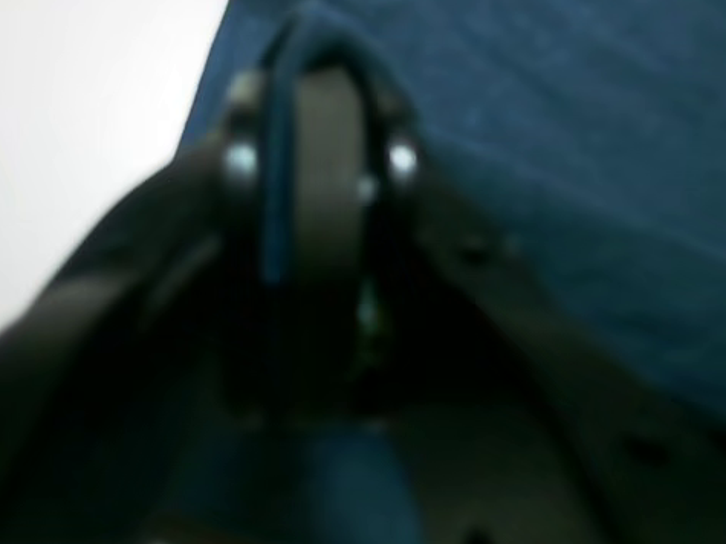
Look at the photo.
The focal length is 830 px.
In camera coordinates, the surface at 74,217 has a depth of 17.5 centimetres.
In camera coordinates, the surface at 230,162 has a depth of 9.6 centimetres.
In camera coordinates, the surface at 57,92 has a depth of 18.3 centimetres.
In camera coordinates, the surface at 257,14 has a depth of 19.2 centimetres.
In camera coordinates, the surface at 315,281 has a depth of 9.8 centimetres.
